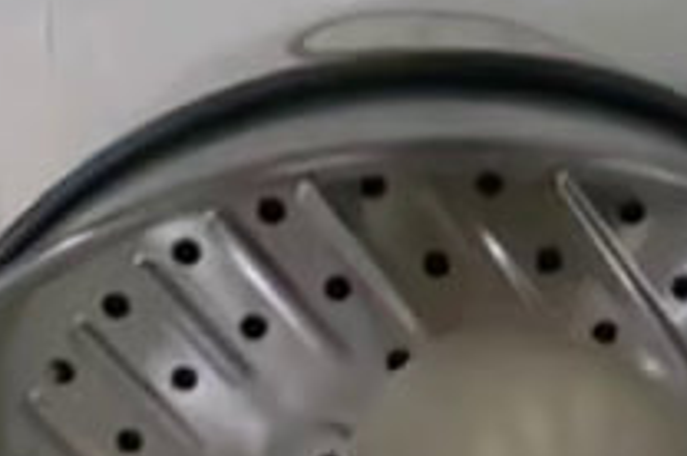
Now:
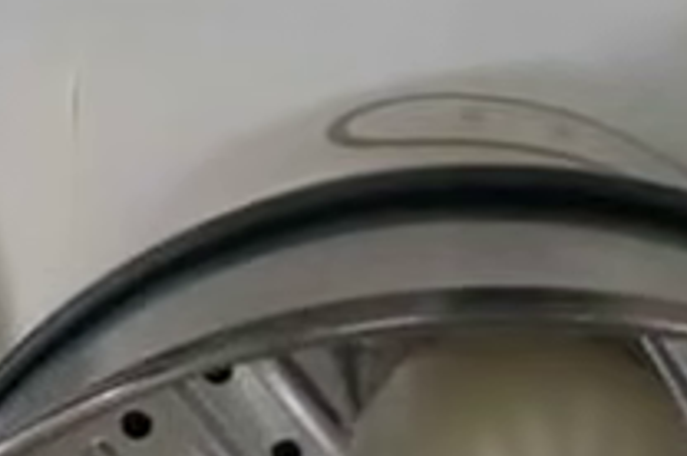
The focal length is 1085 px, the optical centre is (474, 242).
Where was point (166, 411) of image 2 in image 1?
[141, 292]
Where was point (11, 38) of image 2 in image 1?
out of view
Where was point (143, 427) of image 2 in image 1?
[121, 307]
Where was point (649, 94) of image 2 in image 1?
[592, 9]
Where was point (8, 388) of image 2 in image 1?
out of view
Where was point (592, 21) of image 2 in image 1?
out of view
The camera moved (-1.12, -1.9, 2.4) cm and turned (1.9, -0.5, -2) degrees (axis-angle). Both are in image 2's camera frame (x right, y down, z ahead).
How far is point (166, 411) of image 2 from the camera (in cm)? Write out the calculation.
Same point in image 1: (141, 292)
Lens distortion: small
With the camera's turn undone = (141, 292) rotated by (-1.9, 0.5, 2) degrees = (149, 316)
Shift in y = 316 - 411 = -95 px
Pixels from centre = 316 - 242 = 74 px
Depth = (focal length * move down - pixels from centre * move ahead) / shift = (1085 * (-1.9) - 74 * 2.4) / (-95) = (-2061.5 - 177.6) / (-95) = -2239.1 / (-95) = 23.6 cm
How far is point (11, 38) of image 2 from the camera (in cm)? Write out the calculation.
Same point in image 1: out of view, so can't triangulate
Estimated depth ~ 35.4 cm
